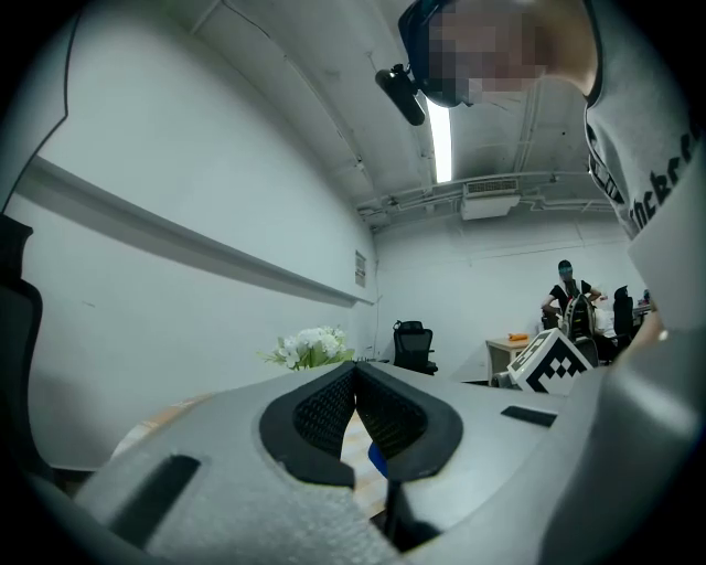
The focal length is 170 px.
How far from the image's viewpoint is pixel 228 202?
87.6 centimetres

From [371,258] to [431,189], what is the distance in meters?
1.613

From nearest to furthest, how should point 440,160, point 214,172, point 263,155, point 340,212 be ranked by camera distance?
point 214,172 → point 263,155 → point 440,160 → point 340,212

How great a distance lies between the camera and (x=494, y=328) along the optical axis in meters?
2.114

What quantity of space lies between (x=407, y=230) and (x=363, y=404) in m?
3.405

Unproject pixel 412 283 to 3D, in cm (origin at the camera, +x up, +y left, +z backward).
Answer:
(-5.3, -106.7, -289.0)

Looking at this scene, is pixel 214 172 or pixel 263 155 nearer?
pixel 214 172

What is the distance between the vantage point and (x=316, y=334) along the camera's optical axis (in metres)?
0.308

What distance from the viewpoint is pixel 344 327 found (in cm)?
227.5

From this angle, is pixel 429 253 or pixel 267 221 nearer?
pixel 267 221

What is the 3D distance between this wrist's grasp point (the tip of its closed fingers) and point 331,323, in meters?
1.993

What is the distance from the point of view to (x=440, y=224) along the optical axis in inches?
112.64

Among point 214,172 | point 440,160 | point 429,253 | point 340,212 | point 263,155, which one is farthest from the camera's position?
point 429,253

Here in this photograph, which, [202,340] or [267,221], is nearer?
[202,340]

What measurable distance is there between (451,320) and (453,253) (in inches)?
46.21

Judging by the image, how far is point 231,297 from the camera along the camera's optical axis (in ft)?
3.294

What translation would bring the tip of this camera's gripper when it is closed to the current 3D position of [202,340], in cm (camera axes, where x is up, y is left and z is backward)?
(-31.7, 92.7, -66.9)

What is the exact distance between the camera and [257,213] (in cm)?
108.0

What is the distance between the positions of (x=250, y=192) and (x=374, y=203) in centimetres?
209.6

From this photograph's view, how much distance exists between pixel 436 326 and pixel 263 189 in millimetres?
2934

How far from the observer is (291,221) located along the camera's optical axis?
1.403 m

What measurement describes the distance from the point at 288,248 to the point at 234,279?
498 millimetres

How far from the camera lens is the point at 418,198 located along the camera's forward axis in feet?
8.579

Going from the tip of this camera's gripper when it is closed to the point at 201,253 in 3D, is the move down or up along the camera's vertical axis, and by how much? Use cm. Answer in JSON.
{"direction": "up", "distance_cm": 22.5}

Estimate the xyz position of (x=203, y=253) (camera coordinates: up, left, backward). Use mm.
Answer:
(173, 961, -853)

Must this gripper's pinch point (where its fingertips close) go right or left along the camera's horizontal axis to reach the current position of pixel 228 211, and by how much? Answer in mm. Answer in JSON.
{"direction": "left", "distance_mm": 802}

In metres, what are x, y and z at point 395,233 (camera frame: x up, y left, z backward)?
(0.949, -0.866, -3.241)
